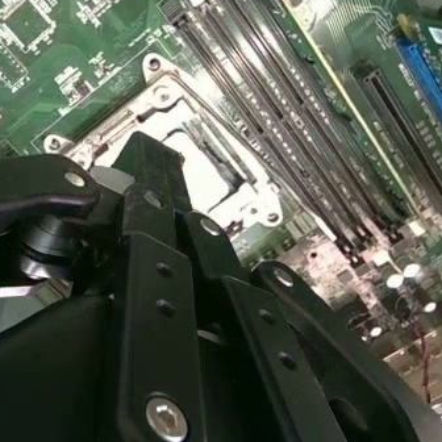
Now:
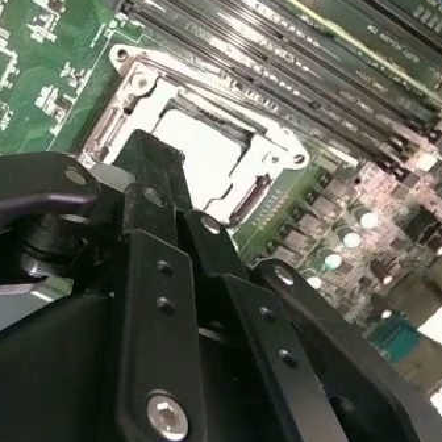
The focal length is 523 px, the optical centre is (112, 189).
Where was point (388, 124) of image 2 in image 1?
[358, 213]
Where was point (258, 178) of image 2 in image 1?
[232, 222]
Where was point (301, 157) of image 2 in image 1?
[275, 216]
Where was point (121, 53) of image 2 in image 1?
[154, 62]
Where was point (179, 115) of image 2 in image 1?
[186, 139]
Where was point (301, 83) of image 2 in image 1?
[302, 150]
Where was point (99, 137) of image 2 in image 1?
[103, 133]
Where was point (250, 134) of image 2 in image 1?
[241, 180]
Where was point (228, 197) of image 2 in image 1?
hidden
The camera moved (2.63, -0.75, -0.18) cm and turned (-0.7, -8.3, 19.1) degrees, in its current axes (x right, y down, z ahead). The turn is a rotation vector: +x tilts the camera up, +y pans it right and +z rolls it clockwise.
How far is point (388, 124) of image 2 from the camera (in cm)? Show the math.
Match in image 1: (358, 213)
Lens distortion: small
Without the rotation = (358, 213) rotated by (0.7, 8.3, -19.1) degrees = (449, 106)
Parallax in x = 449 - 388 = 61 px
Pixels from centre = 449 - 112 = 337 px
Depth = (focal length × move right - pixels from centre × move ahead) / parallax = (523 × 2.63 - 337 × (-0.18)) / 61 = (1375.49 - (-60.66)) / 61 = 1436.15 / 61 = 23.5 cm
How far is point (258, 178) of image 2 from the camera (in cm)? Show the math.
Match in image 1: (232, 222)
Lens distortion: small
Without the rotation = (232, 222) rotated by (0.7, 8.3, -19.1) degrees = (317, 161)
Parallax in x = 317 - 258 = 59 px
Pixels from centre = 317 - 112 = 205 px
Depth = (focal length × move right - pixels from centre × move ahead) / parallax = (523 × 2.63 - 205 × (-0.18)) / 59 = (1375.49 - (-36.9)) / 59 = 1412.39 / 59 = 23.9 cm
